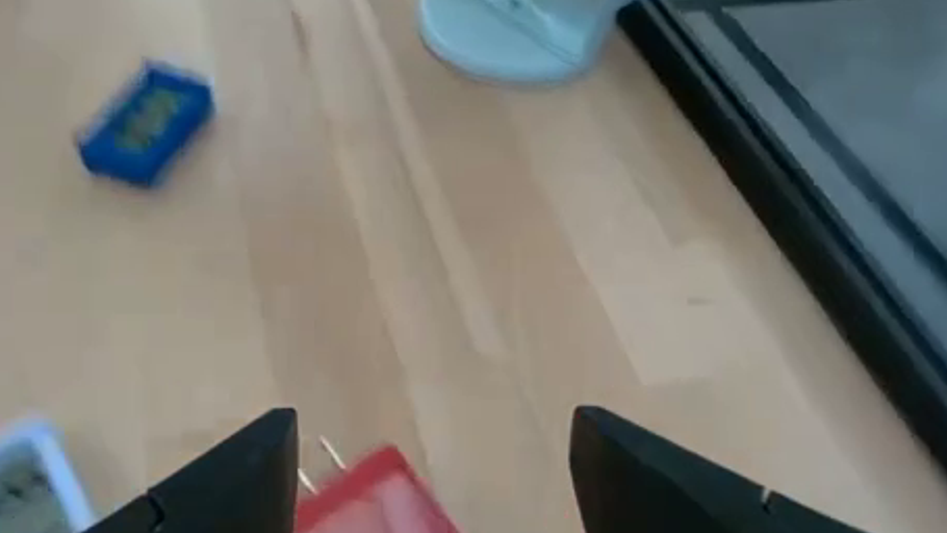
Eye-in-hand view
What's the blue packet at [148, 121]'s width? Roughly is fine. Tell me briefly.
Answer: Probably around 40 millimeters.
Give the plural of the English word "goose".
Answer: geese
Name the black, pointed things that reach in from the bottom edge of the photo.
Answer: gripper fingers
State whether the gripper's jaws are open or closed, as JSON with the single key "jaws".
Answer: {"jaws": "open"}
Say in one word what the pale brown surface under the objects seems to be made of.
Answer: wood
